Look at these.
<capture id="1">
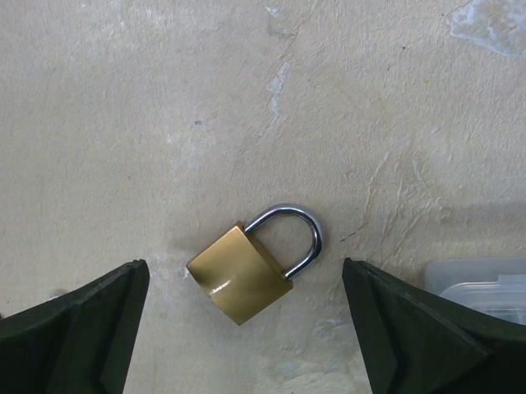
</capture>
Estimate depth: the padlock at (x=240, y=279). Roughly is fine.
I'd estimate 15 cm.
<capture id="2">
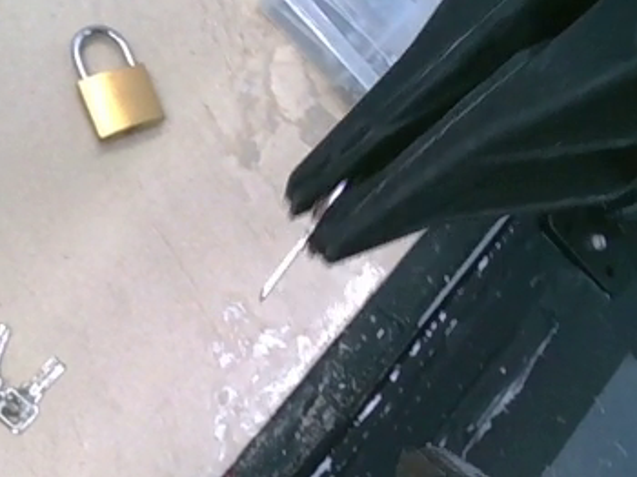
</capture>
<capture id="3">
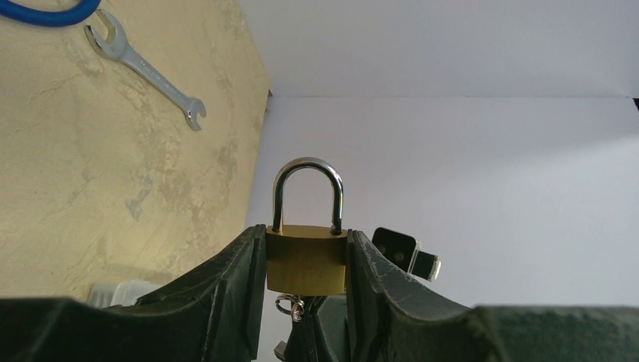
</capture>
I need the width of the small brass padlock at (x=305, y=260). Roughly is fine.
About 3 cm.
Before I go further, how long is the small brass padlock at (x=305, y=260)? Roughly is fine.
6 cm.
